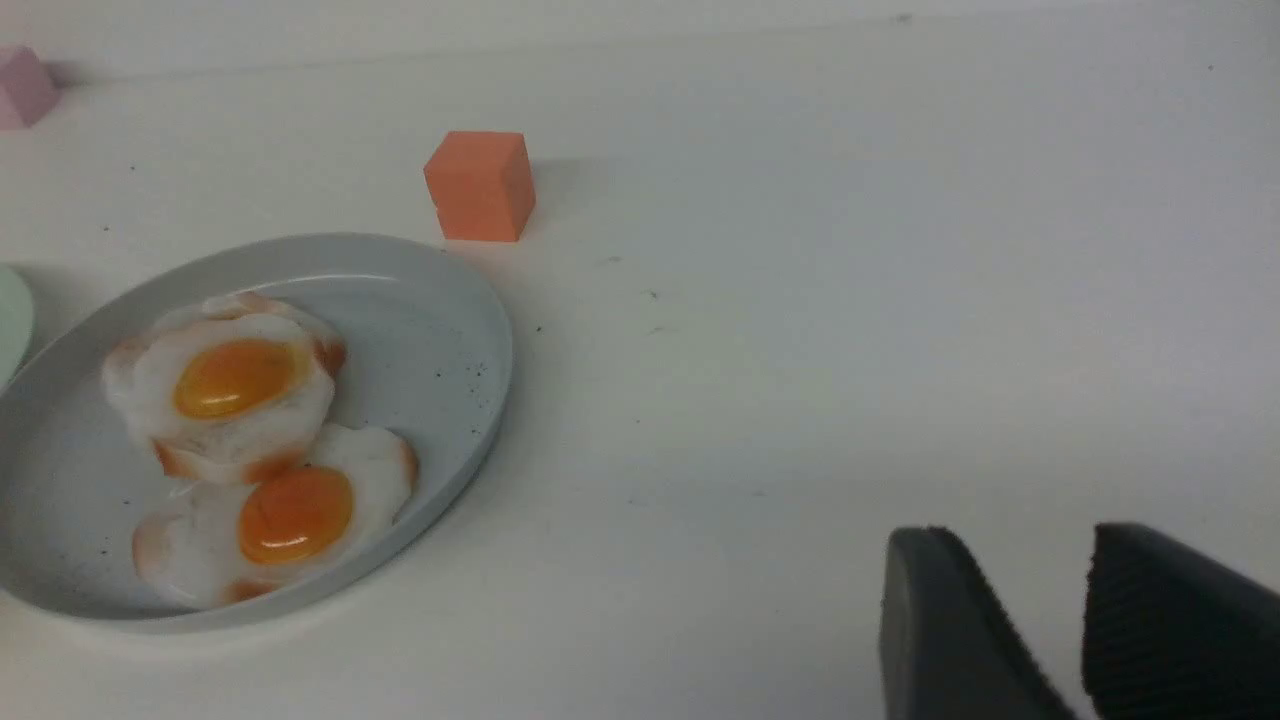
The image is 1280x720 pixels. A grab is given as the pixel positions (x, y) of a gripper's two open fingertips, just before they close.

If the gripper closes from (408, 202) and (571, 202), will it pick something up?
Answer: Yes

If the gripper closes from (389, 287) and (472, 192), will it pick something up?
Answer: No

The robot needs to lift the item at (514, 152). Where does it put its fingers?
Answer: [[428, 201], [548, 205]]

